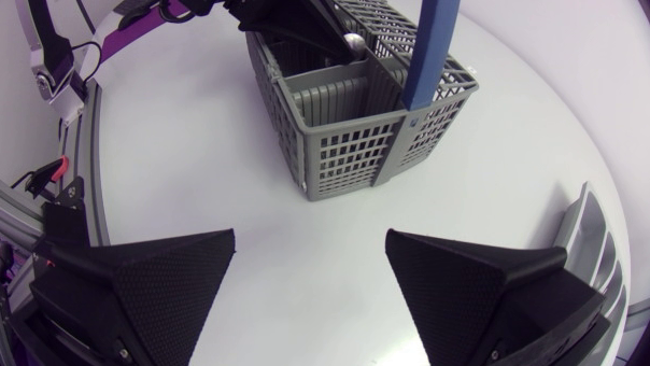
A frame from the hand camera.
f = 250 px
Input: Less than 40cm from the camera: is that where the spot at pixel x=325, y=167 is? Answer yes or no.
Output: Yes.
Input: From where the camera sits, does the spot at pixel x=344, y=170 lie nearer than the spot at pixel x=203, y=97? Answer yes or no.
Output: Yes.
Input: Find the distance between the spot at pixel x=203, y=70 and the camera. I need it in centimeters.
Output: 32.8cm.
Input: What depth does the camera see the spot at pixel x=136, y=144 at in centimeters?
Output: 26.4cm.
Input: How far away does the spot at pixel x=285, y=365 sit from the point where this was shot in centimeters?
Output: 17.1cm.
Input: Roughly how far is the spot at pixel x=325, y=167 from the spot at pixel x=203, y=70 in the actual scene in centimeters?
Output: 29.7cm.
